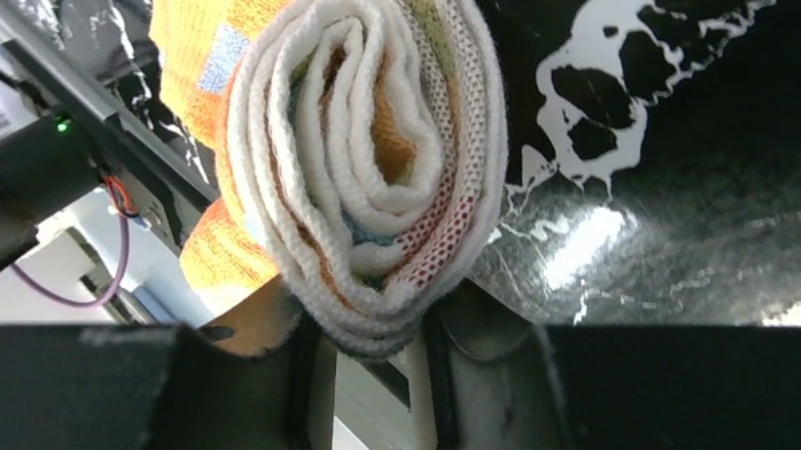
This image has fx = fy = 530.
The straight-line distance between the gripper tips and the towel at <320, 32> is 7.0 centimeters.
